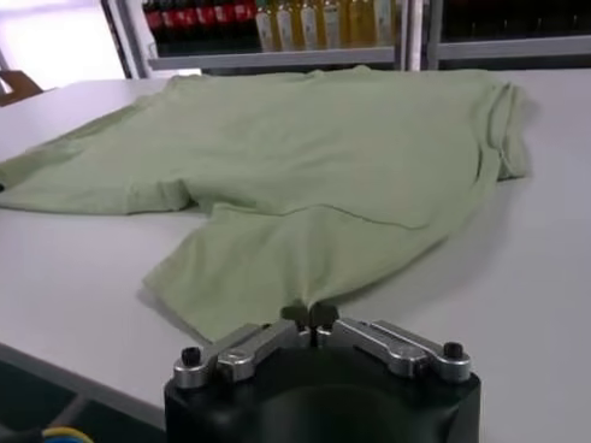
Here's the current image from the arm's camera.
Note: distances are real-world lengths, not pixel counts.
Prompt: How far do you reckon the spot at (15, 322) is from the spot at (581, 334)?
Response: 34.7 cm

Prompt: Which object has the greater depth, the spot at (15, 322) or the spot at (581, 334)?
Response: the spot at (15, 322)

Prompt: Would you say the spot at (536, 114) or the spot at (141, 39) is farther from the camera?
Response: the spot at (141, 39)

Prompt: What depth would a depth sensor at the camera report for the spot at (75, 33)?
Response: 235.8 cm

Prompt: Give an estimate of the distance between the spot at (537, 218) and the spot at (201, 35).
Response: 129.7 cm

